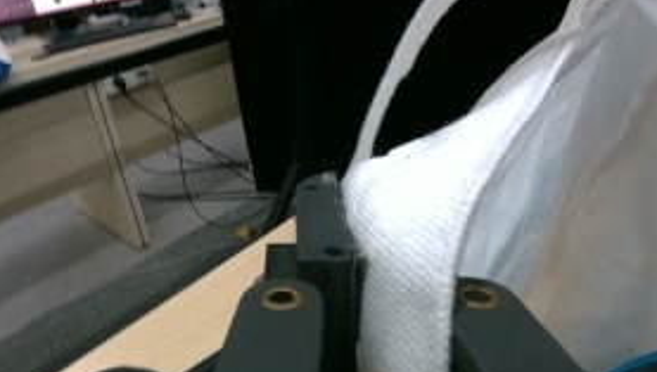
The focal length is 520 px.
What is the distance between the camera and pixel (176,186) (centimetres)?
approx. 217.5 centimetres
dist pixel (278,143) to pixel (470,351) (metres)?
approx. 1.509 metres
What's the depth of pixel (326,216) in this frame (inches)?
approx. 3.7 inches
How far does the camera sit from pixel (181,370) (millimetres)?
approx. 531 millimetres
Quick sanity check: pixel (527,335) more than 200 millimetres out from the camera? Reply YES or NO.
NO
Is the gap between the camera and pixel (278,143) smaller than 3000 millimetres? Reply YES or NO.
YES
